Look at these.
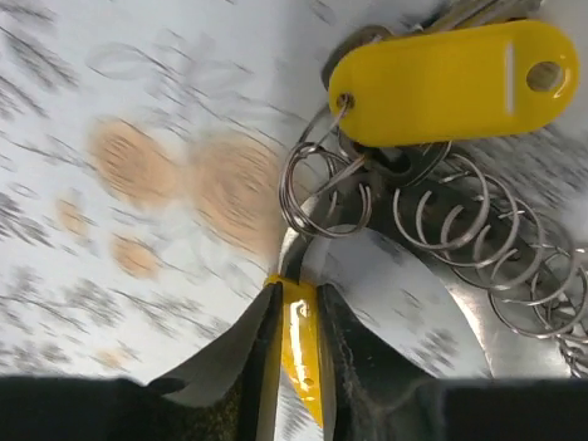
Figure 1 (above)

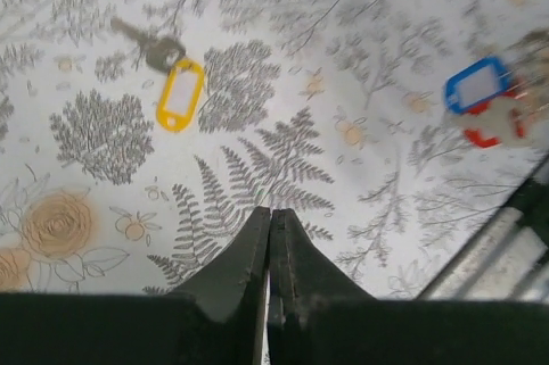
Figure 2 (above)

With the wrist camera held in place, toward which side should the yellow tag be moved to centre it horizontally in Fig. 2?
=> Right
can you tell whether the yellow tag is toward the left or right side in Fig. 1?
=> Right
